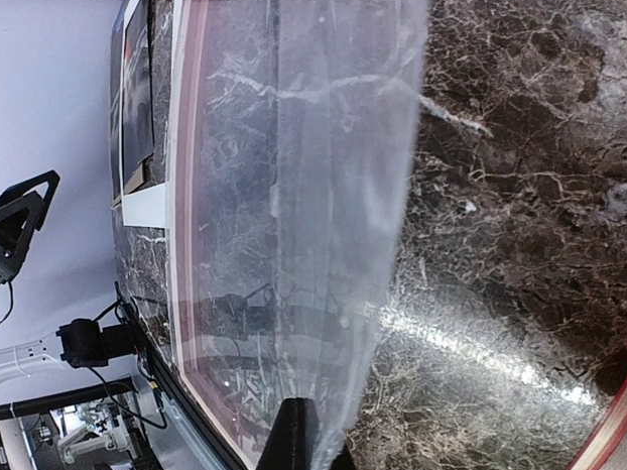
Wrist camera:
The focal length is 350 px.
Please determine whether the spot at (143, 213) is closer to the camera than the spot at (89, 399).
yep
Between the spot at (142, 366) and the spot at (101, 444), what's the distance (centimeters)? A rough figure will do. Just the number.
97
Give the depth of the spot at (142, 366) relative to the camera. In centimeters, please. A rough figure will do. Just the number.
57
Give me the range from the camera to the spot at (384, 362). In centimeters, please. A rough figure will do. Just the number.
15
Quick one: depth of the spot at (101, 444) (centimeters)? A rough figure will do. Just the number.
107
